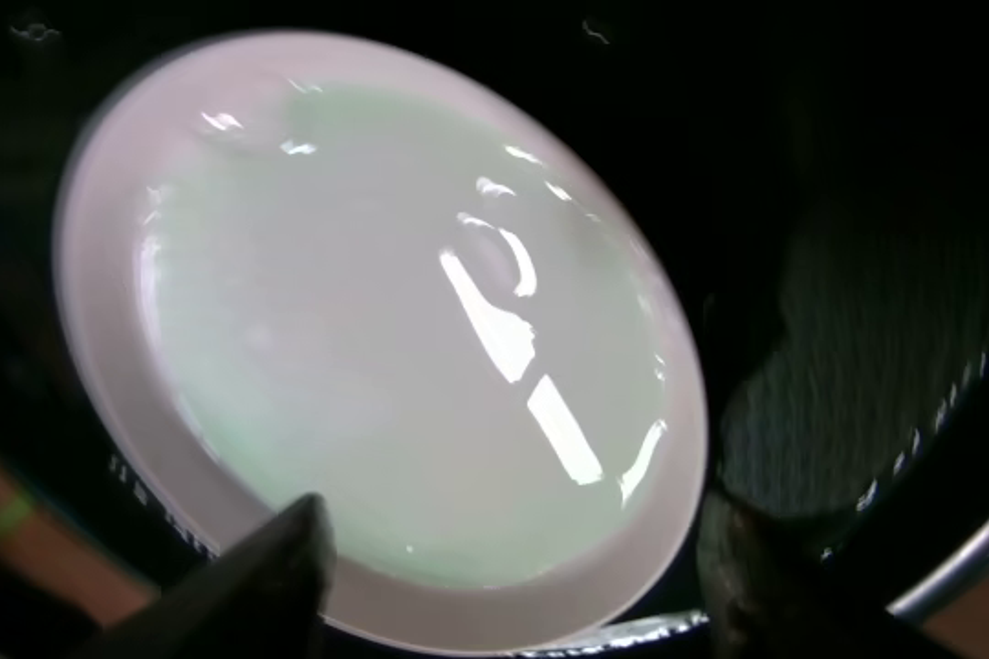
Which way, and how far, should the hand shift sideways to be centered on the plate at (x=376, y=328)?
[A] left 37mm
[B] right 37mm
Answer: [A] left 37mm
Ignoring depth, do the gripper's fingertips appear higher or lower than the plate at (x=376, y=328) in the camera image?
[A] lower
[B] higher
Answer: [A] lower
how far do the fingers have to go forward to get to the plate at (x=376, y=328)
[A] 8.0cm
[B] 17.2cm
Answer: [A] 8.0cm
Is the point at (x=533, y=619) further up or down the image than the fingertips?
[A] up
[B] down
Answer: [B] down
